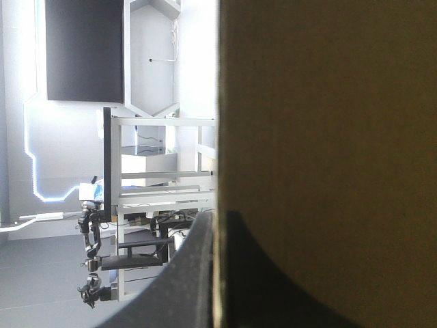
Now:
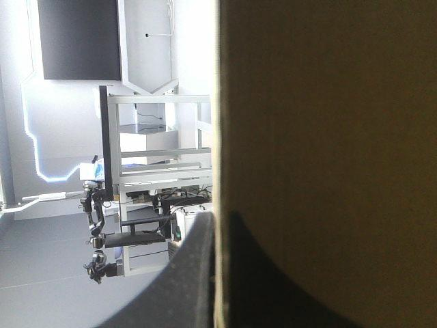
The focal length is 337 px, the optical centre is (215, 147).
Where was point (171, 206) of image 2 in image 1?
[169, 229]
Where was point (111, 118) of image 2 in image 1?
[113, 139]
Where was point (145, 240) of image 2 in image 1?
[142, 263]
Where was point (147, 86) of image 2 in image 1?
[149, 109]
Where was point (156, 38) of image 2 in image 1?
[159, 63]
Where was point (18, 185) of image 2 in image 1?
[15, 204]
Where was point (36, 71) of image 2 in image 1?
[40, 92]
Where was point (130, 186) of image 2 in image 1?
[128, 207]
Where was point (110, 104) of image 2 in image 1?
[114, 125]
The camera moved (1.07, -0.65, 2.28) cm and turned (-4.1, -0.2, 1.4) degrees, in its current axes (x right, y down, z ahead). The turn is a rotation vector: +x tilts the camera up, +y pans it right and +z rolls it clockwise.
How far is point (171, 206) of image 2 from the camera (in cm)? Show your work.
Same point in image 1: (169, 229)
Lens distortion: small
Corrected for the turn = (169, 229) rotated by (4.1, 0.2, -1.4) degrees = (173, 205)
Shift in x = 173 - 171 = 2 px, too small to triangulate
Depth ~ 273.0 cm
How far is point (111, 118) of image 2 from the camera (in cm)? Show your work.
Same point in image 1: (113, 139)
Lens distortion: small
Corrected for the turn = (113, 139) rotated by (4.1, 0.2, -1.4) degrees = (113, 117)
Shift in x = 113 - 111 = 2 px, too small to triangulate
Depth ~ 227.1 cm
